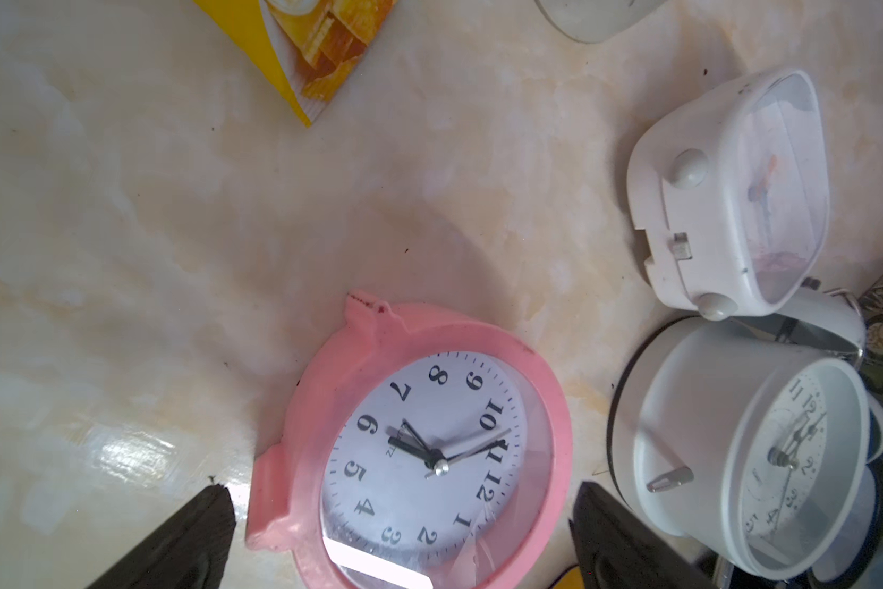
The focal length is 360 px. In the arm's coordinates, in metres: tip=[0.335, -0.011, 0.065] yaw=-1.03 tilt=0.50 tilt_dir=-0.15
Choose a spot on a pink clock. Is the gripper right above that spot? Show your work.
Pink clock: at (412, 481)
Where the gripper would land: (375, 465)
Gap right in the image ≈ 0.013 m
Gap up in the image ≈ -0.008 m
Image right, in the arm's axes = (cos(yaw), sin(yaw)) = (cos(-1.03), sin(-1.03)) = (0.515, -0.857)
Image up, in the arm's axes = (-sin(yaw), cos(yaw)) = (0.857, 0.515)
Move = gap right × image right + gap up × image up = 0.013 × (0.515, -0.857) + (-0.008) × (0.857, 0.515) = (0.000, -0.015) m
Goal = tip + move = (0.335, -0.011) + (0.000, -0.015) = (0.335, -0.026) m
Distance to move = √(0.000² + (-0.015)²) = 0.015 m
Lined up (within 0.02 m)? 0.015 < 0.02, so yes
